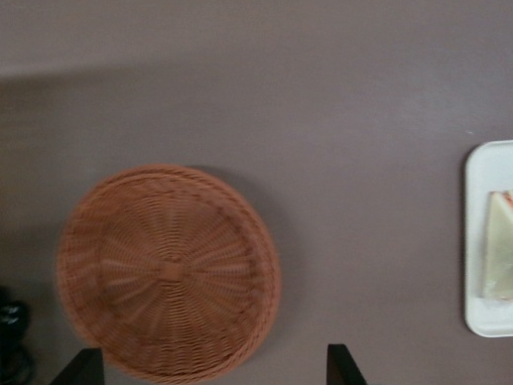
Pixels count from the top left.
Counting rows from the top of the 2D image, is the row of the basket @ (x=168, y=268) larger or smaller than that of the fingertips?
Smaller
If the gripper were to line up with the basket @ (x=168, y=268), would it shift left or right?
Left
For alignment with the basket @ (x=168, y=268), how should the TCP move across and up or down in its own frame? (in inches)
Left 5 in, then down 3 in
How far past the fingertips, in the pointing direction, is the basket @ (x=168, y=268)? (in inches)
14 in
